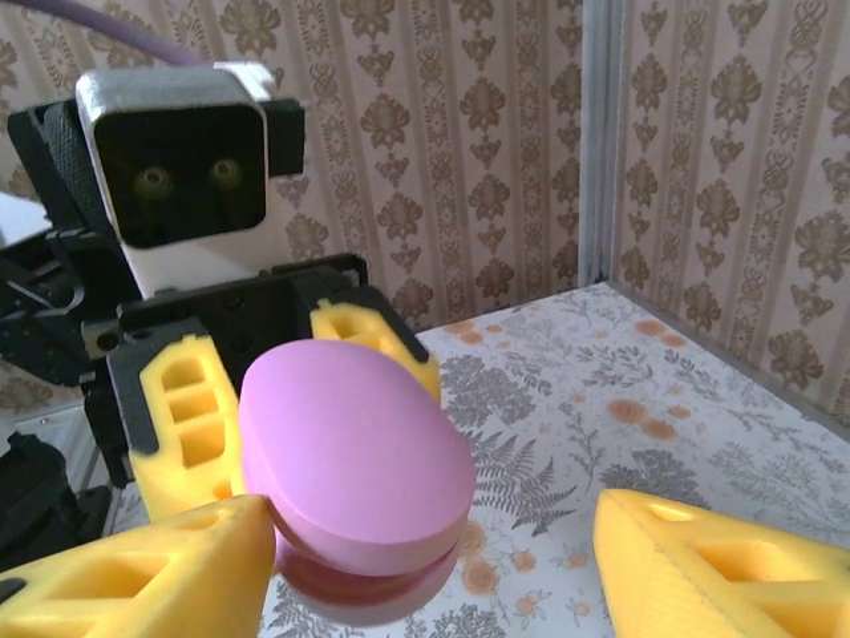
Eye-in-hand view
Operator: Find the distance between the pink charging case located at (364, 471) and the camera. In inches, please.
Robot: 3.7
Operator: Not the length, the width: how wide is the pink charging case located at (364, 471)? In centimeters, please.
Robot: 3.9
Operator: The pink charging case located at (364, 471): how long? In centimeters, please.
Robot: 6.0
